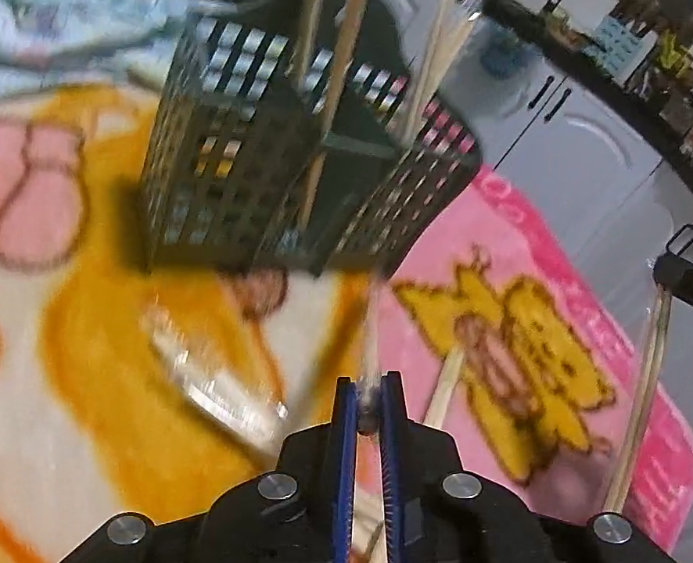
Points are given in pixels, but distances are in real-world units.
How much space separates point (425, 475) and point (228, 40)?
235 mm

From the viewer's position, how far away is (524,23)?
1195mm

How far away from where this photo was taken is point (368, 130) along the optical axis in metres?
0.262

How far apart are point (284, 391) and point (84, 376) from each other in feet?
0.325

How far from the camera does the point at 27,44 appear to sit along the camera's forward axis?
0.929ft

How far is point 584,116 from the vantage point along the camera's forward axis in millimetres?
1289

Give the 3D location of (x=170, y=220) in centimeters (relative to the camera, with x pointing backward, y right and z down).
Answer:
(-22.9, -8.8, -3.0)

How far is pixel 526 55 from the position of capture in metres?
1.206

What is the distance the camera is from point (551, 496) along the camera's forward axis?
273 millimetres

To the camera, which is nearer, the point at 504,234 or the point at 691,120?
the point at 504,234

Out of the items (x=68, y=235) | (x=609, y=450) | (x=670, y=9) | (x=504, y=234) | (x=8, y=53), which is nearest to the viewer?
(x=68, y=235)

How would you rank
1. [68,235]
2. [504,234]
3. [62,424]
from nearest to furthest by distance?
[62,424], [68,235], [504,234]

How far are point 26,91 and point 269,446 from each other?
0.996ft

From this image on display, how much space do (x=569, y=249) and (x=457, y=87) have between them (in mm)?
669

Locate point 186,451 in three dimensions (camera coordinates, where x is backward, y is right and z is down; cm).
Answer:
(-19.2, -7.0, 7.3)

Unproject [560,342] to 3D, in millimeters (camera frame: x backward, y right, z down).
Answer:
(-411, 196, 56)

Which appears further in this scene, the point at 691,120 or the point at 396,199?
the point at 691,120

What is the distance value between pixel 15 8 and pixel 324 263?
0.360 metres

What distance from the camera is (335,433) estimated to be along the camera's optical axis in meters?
0.096

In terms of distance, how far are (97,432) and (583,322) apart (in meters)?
0.452

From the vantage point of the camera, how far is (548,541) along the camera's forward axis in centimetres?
6.5

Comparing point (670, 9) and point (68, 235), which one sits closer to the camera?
point (68, 235)

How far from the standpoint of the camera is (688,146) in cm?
151.3
